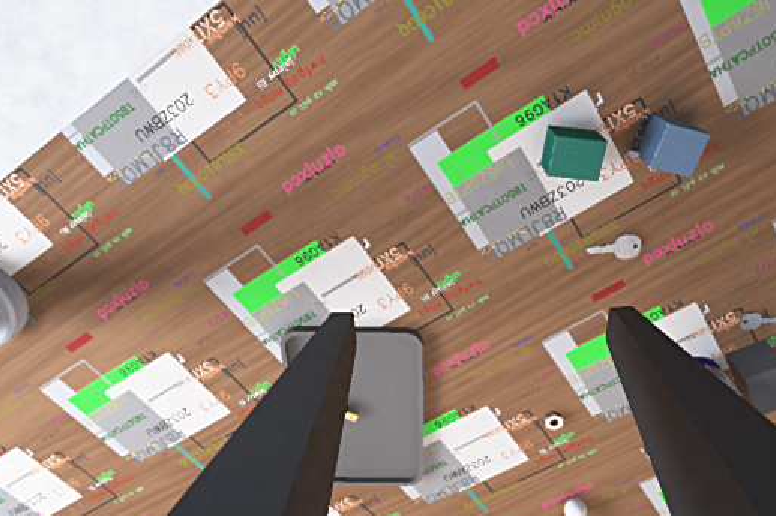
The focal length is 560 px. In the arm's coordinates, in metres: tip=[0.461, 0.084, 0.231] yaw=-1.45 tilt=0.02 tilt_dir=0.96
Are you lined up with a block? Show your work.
Block: at (574, 153)
Spot straight below the gripper: (458, 105)
Gap right in the picture ≈ 0.085 m
Gap up in the picture ≈ -0.030 m
Picture right, in the arm's axes = (cos(yaw), sin(yaw)) = (cos(-1.45), sin(-1.45)) = (0.121, -0.993)
Picture up, in the arm's axes = (-sin(yaw), cos(yaw)) = (0.993, 0.121)
Move = gap right * picture right + gap up * picture up = 0.085 * (0.121, -0.993) + (-0.030) * (0.993, 0.121) = (-0.020, -0.088) m
Target = tip + move = (0.461, 0.084) + (-0.020, -0.088) = (0.441, -0.004) m
Distance to move = sqrt((-0.020)^2 + (-0.088)^2) = 0.090 m
Lined up (within 0.02 m)? 0.090 >= 0.02, so no
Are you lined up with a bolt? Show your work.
Bolt: at (638, 137)
Spot straight below the gripper: (458, 105)
Gap right in the picture ≈ 0.141 m
Gap up in the picture ≈ -0.026 m
Picture right, in the arm's axes = (cos(yaw), sin(yaw)) = (cos(-1.45), sin(-1.45)) = (0.121, -0.993)
Picture up, in the arm's axes = (-sin(yaw), cos(yaw)) = (0.993, 0.121)
Move = gap right * picture right + gap up * picture up = 0.141 * (0.121, -0.993) + (-0.026) * (0.993, 0.121) = (-0.009, -0.143) m
Target = tip + move = (0.461, 0.084) + (-0.009, -0.143) = (0.452, -0.059) m
Distance to move = sqrt((-0.009)^2 + (-0.143)^2) = 0.143 m
Lined up (within 0.02 m)? 0.143 >= 0.02, so no
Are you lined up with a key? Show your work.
Key: at (620, 246)
Spot straight below the gripper: (458, 105)
Gap right in the picture ≈ 0.140 m
Gap up in the picture ≈ -0.123 m
Picture right, in the arm's axes = (cos(yaw), sin(yaw)) = (cos(-1.45), sin(-1.45)) = (0.121, -0.993)
Picture up, in the arm's axes = (-sin(yaw), cos(yaw)) = (0.993, 0.121)
Move = gap right * picture right + gap up * picture up = 0.140 * (0.121, -0.993) + (-0.123) * (0.993, 0.121) = (-0.105, -0.154) m
Target = tip + move = (0.461, 0.084) + (-0.105, -0.154) = (0.356, -0.070) m
Distance to move = sqrt((-0.105)^2 + (-0.154)^2) = 0.186 m
Lined up (within 0.02 m)? 0.186 >= 0.02, so no
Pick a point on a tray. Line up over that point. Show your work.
Tray: at (380, 405)
Spot straight below the gripper: (458, 105)
Gap right in the picture ≈ -0.082 m
Gap up in the picture ≈ -0.296 m
Picture right, in the arm's axes = (cos(yaw), sin(yaw)) = (cos(-1.45), sin(-1.45)) = (0.121, -0.993)
Picture up, in the arm's axes = (-sin(yaw), cos(yaw)) = (0.993, 0.121)
Move = gap right * picture right + gap up * picture up = -0.082 * (0.121, -0.993) + (-0.296) * (0.993, 0.121) = (-0.304, 0.046) m
Target = tip + move = (0.461, 0.084) + (-0.304, 0.046) = (0.157, 0.130) m
Distance to move = sqrt((-0.304)^2 + 0.046^2) = 0.307 m
Already lined up (within 0.02 m)? 0.307 >= 0.02, so no
